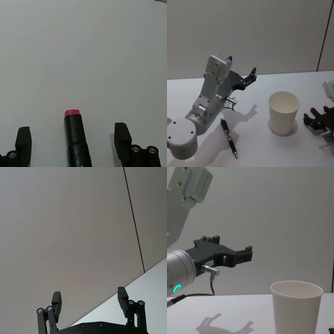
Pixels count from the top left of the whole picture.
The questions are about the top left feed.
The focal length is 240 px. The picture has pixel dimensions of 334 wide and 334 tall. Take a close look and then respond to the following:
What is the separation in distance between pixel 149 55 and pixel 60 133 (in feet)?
0.476

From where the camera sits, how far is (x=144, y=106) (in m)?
0.238

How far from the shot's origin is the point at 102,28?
28.3 centimetres

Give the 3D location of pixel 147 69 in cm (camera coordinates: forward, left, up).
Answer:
(26.8, -7.2, 1.6)

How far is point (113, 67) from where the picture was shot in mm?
260

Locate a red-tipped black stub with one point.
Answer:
(74, 145)

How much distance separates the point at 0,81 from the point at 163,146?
0.161m

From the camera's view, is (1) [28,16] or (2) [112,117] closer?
(2) [112,117]

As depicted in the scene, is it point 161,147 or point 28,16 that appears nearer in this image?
point 161,147

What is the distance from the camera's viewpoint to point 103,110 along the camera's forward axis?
22.6 cm

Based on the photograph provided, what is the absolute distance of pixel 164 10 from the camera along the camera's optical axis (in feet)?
1.034

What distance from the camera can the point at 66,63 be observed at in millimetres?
250

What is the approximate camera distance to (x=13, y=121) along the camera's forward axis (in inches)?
7.90

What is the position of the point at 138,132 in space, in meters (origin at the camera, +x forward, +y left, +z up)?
(0.220, -0.050, -0.044)

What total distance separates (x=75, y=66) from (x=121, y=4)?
0.117 meters

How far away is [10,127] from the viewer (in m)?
0.198

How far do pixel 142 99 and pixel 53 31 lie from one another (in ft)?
0.402
